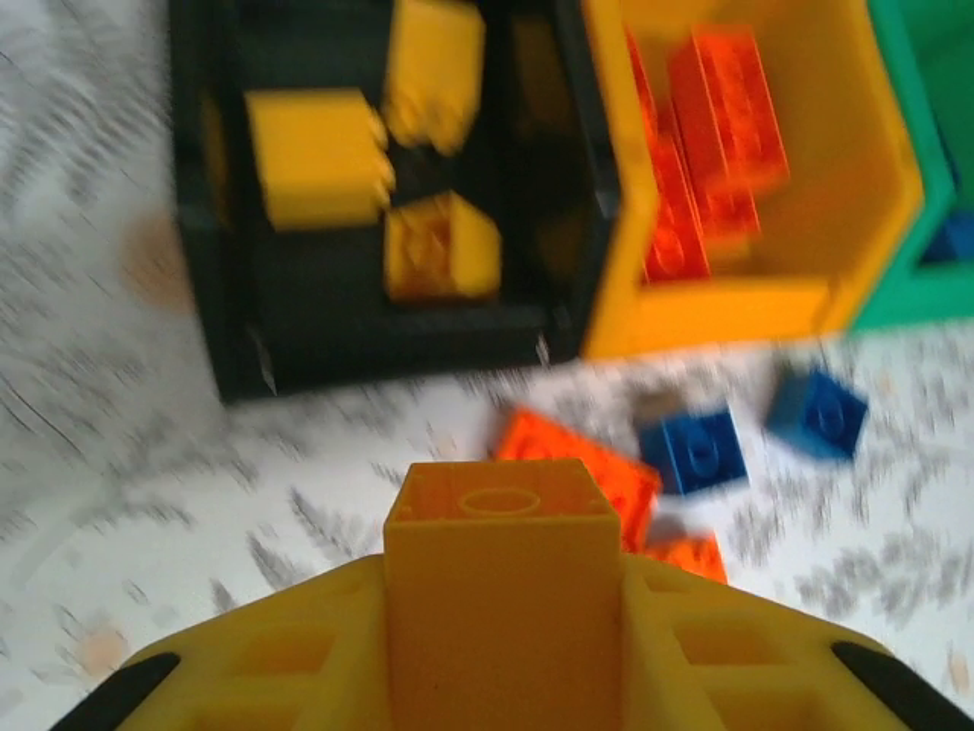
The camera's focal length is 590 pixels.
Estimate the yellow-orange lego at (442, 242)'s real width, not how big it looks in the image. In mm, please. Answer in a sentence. To fit around the yellow-orange lego at (442, 242), the fingers should spread 42 mm.
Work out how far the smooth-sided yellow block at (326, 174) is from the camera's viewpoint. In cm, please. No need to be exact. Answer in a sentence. The range from the camera to the smooth-sided yellow block at (326, 174) is 20 cm.
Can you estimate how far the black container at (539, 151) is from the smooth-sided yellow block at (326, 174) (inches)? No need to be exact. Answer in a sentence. The smooth-sided yellow block at (326, 174) and the black container at (539, 151) are 3 in apart.
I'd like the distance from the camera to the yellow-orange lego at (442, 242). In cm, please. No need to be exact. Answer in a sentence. The z-distance from the camera to the yellow-orange lego at (442, 242) is 21 cm.
